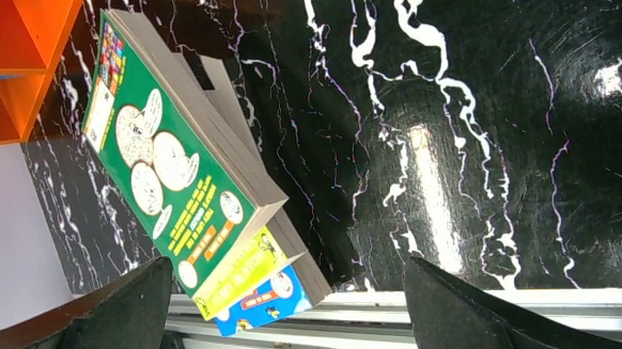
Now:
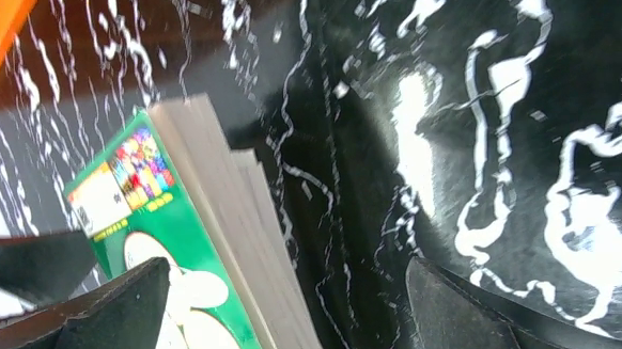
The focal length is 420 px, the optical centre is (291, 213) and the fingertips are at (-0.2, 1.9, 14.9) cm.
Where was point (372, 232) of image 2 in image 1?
[303, 80]
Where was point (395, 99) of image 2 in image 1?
out of view
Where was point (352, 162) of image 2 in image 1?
[281, 35]
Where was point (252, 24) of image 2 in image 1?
out of view
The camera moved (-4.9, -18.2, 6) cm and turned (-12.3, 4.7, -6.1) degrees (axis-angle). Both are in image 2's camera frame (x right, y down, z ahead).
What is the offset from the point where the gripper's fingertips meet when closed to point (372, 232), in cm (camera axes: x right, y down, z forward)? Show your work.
Match in image 1: (303, 80)
Lens distortion: small
Without the rotation = (303, 80) rotated by (12.3, -4.7, 6.1) degrees = (289, -28)
Shift in y = -28 - 232 = -260 px
Pixels from centre = -28 - 213 = -241 px
Depth = (focal length · move down - pixels from centre · move ahead) / shift = (420 · (-18.2) - (-241) · 6) / (-260) = (-7644 - (-1446)) / (-260) = -6198 / (-260) = 23.8 cm
Right of the camera = (x - centre x) · depth / focal length = (372 - 291) · 23.8 / 420 = 4.6 cm
Down from the camera = (y - centre y) · depth / focal length = (232 - 213) · 23.8 / 420 = 1.1 cm
Offset = (right, down, depth) - fingertips = (4.6, 1.1, 23.8) - (-0.2, 1.9, 14.9) = (4.8, -0.8, 8.9) cm
Between the fingers? no
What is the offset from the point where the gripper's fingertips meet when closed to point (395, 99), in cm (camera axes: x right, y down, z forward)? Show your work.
Match in image 1: out of view, so can't triangulate
Depth by eye ≈ 20.3 cm
Right of the camera = (x - centre x) · depth / focal length = (395 - 291) · 20.3 / 420 = 5.0 cm
Down from the camera = (y - centre y) · depth / focal length = (99 - 213) · 20.3 / 420 = -5.5 cm
Offset = (right, down, depth) - fingertips = (5.0, -5.5, 20.3) - (-0.2, 1.9, 14.9) = (5.2, -7.4, 5.4) cm
Between the fingers? no
